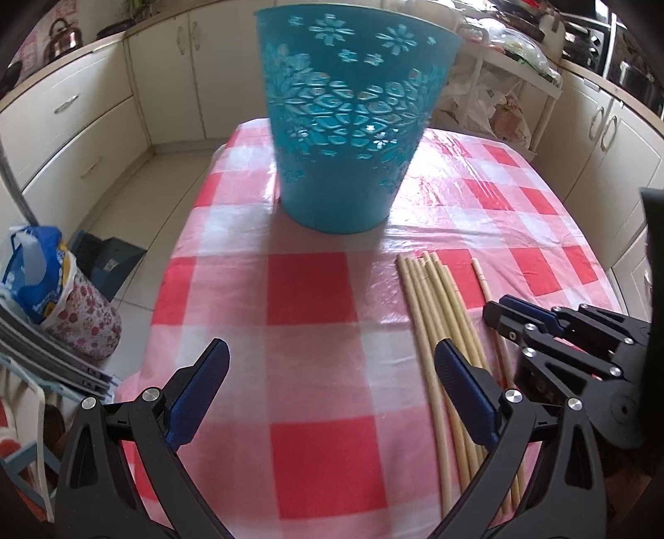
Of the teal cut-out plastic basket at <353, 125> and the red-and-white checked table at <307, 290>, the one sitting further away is the red-and-white checked table.
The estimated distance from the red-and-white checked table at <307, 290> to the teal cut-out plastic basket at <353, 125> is 0.11 meters.
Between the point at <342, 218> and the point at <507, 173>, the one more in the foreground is the point at <342, 218>.
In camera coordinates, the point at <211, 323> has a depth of 0.15 meters.
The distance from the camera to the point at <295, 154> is 0.15 meters.
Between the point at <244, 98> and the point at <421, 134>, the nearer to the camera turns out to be the point at <421, 134>.
